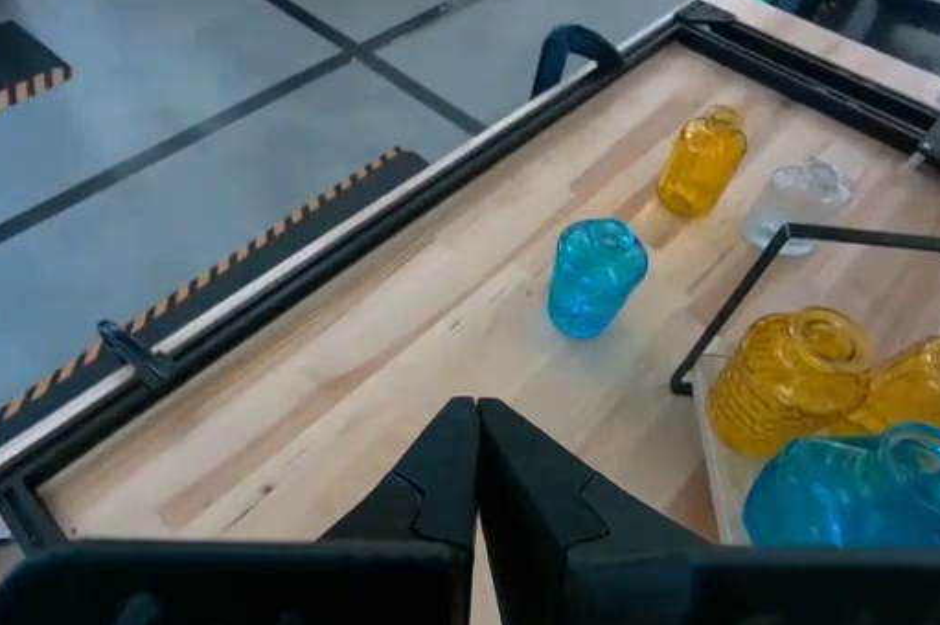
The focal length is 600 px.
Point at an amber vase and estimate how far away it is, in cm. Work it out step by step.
Location: (788, 386)
Endpoints: (710, 417), (864, 334)
Span in the image = sqrt((864 - 710)**2 + (417 - 334)**2) = 175 px
Physical span ~ 10.5 cm
Distance from the camera = focal length * physical span / span in the image = 600 * 10.5 / 175 = 36.0 cm
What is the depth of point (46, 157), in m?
1.850
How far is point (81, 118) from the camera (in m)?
1.962
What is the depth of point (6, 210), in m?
1.717
